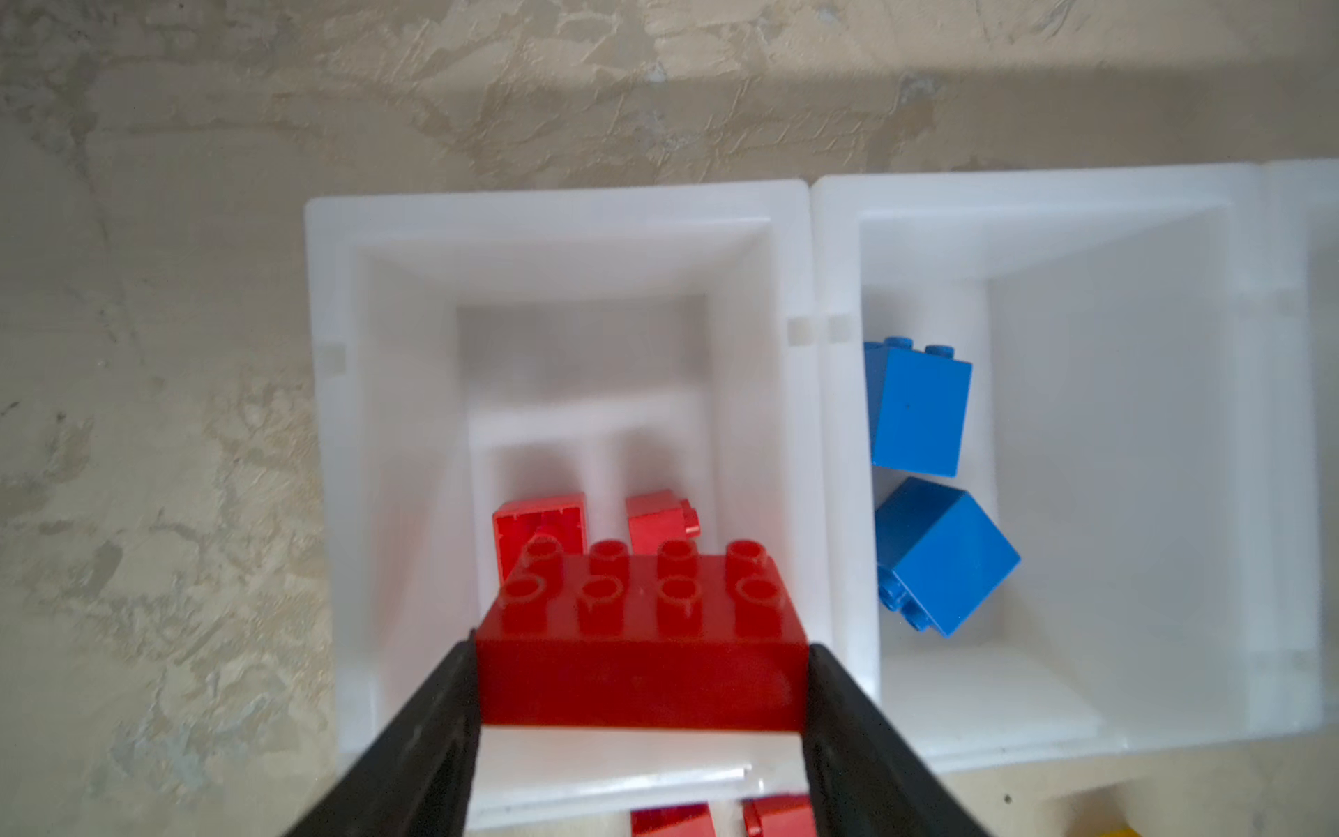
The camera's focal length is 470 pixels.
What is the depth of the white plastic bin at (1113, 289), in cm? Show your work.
True size ≈ 17.6 cm
Edge pixels: (1056, 171), (1085, 753)
Apparent size = √((1085 - 1056)² + (753 - 171)²) = 583 px
Depth = focal length · true size / apparent size = 470 · 17.6 / 583 = 14.2 cm
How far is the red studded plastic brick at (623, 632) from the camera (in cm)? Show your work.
True size ≈ 6.2 cm
Edge pixels: (478, 629), (805, 637)
Apparent size = √((805 - 478)² + (637 - 629)²) = 327 px
Depth = focal length · true size / apparent size = 470 · 6.2 / 327 = 8.9 cm
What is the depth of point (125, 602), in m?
0.181
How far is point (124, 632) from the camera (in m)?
0.181
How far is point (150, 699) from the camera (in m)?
0.182
